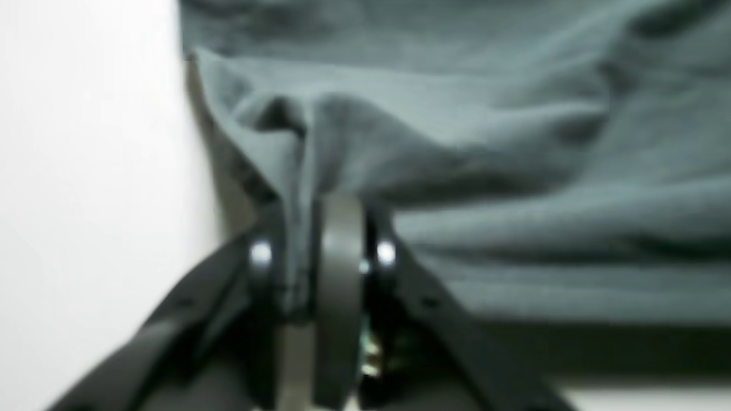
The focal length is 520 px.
Say whether pixel (217, 322) sits closer to the lens than pixel (31, 50) does. Answer yes or no. yes
Please estimate how far pixel (31, 50) lies from pixel (542, 220). Tell me briefly. Straight-line distance, pixel (31, 50) to pixel (542, 220): 16.7 centimetres.
Estimate the distance from the camera to pixel (527, 79). Answer in a sentence. In this image, the depth of pixel (527, 79) is roughly 16.6 centimetres.
Need to know the nearer one: pixel (327, 317) or pixel (542, 220). Answer in a sentence. For pixel (327, 317) versus pixel (542, 220), closer to the camera is pixel (327, 317).
Give an estimate of the distance between pixel (527, 79) and pixel (503, 153). Answer in a sentence. Taking depth into account, pixel (527, 79) and pixel (503, 153) are 2.6 centimetres apart.
